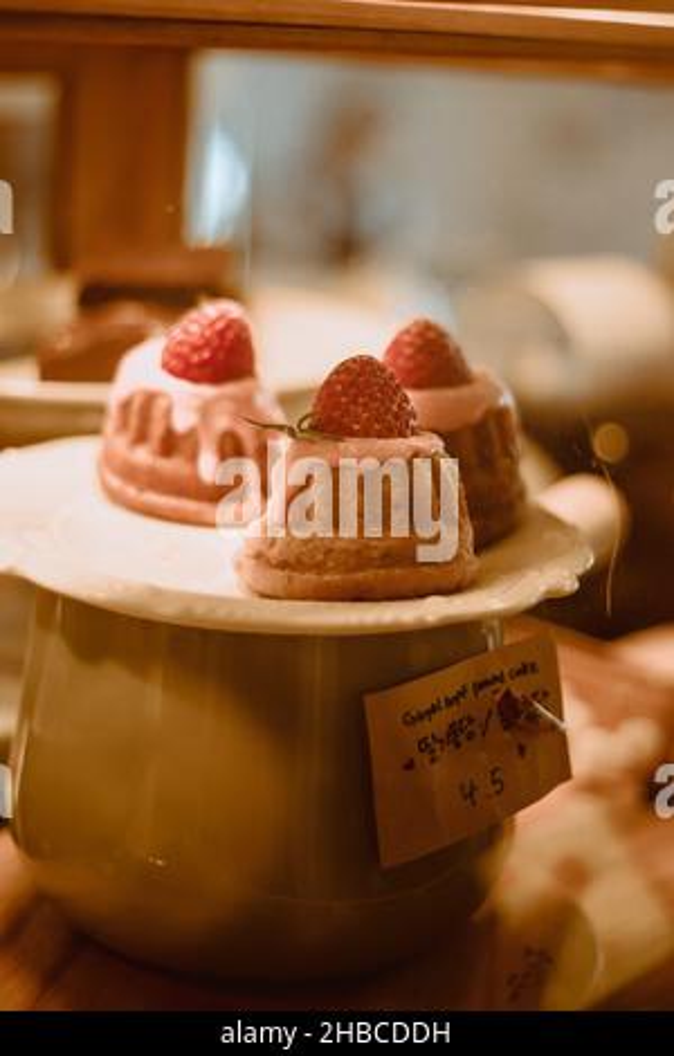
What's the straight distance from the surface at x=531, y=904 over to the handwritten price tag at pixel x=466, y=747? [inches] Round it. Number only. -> 3
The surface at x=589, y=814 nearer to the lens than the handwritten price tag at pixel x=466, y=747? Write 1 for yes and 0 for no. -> 0
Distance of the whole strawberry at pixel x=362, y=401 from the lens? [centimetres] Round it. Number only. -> 64
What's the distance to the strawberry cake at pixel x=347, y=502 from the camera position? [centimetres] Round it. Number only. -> 64
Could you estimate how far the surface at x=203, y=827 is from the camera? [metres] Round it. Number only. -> 0.64
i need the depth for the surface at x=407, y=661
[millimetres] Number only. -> 651
